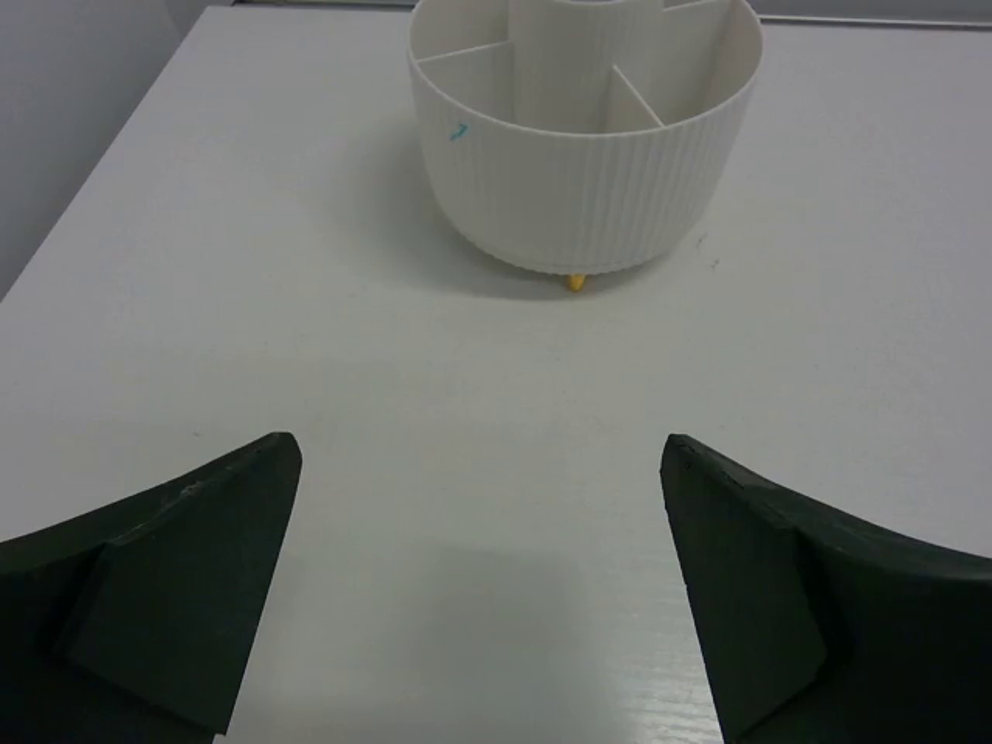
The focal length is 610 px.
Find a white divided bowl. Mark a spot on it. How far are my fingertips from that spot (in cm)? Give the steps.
Where the fingertips would meet: pixel (473, 438), depth ≈ 14.9 cm
White divided bowl: pixel (580, 120), depth ≈ 25.8 cm
Forward = object depth - fingertip depth = 25.8 - 14.9 = 10.9 cm
Right of the fingertips ≈ 4.1 cm
Down from the fingertips ≈ -12.3 cm
Total distance = sqrt(forward^2 + right^2 + down^2) = sqrt(10.9^2 + 4.1^2 + (-12.3)^2) = 16.9 cm
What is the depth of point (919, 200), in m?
0.324
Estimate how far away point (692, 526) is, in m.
0.126
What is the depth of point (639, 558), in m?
0.223
